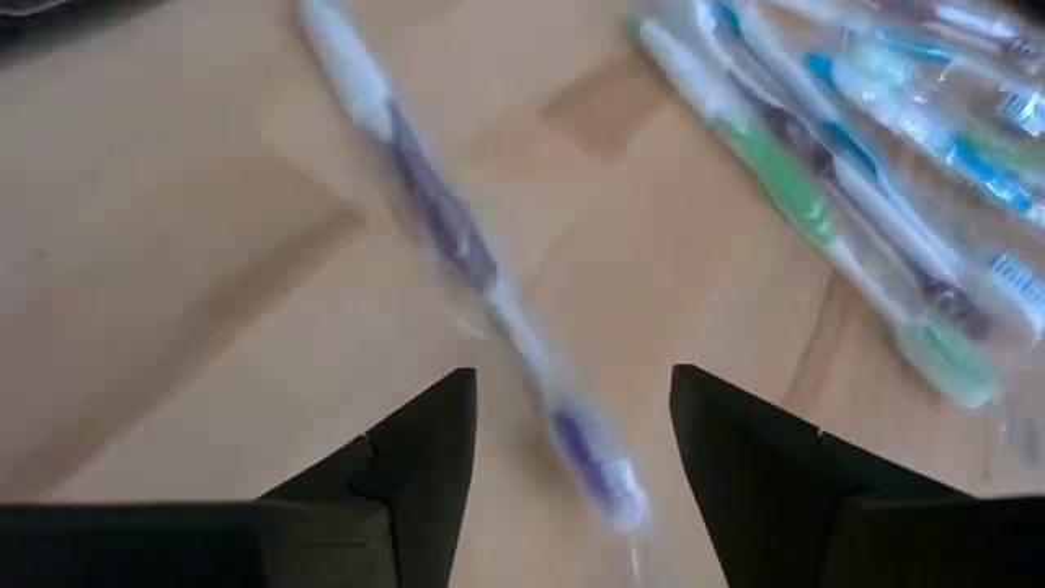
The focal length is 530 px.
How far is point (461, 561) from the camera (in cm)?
10.9
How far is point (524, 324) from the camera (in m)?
0.139
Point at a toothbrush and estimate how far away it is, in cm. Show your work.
Position in the image: (938, 350)
Edges: (635, 28), (987, 401)
Size in pixels = sqrt((987 - 635)^2 + (401 - 28)^2) = 513 px
Real size: about 18.5 cm
Depth = focal length * real size / size in pixels = 530 * 18.5 / 513 = 19.1 cm
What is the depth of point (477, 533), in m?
0.113
